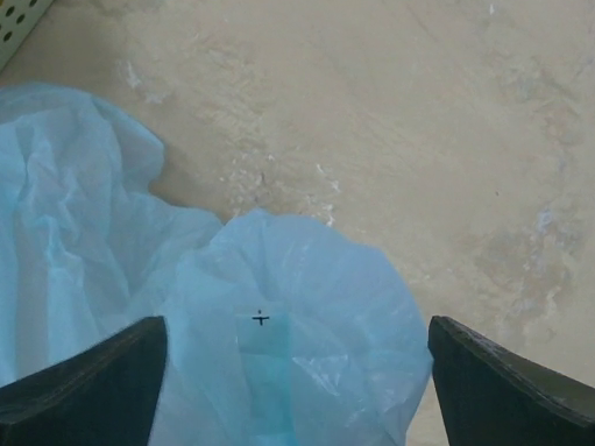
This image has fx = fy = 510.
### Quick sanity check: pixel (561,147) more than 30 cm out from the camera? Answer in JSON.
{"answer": true}

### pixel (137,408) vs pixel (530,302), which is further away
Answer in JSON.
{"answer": "pixel (530,302)"}

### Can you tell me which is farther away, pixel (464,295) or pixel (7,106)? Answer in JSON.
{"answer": "pixel (464,295)"}

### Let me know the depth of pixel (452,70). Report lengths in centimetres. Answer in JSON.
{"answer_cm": 39.9}

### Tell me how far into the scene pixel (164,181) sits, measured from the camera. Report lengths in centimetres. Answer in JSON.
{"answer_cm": 38.7}

